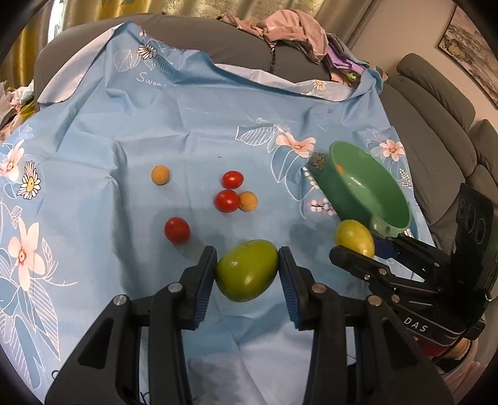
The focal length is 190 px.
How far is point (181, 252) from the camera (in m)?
0.19
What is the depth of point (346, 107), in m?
0.62
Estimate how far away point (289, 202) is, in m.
0.28
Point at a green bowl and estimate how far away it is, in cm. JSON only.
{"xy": [362, 192], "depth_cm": 37.1}
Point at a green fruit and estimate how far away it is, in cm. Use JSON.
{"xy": [246, 270], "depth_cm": 9.7}
